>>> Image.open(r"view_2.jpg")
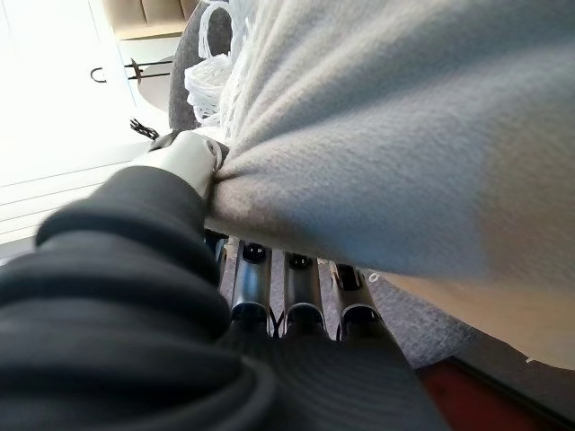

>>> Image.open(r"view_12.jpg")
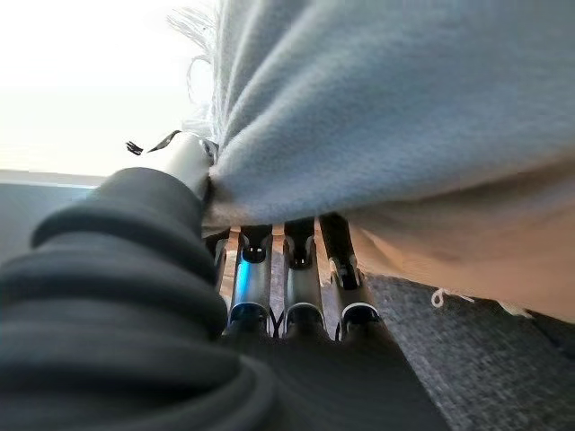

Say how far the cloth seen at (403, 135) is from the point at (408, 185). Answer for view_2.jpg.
Estimated: 12 millimeters.
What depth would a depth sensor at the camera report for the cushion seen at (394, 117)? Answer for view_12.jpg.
That's 67 millimeters.
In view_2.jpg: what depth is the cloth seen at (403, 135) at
Around 67 millimeters.
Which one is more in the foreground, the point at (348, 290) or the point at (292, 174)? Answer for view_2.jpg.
That would be the point at (292, 174).
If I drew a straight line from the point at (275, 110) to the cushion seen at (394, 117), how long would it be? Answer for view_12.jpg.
30 millimeters or so.
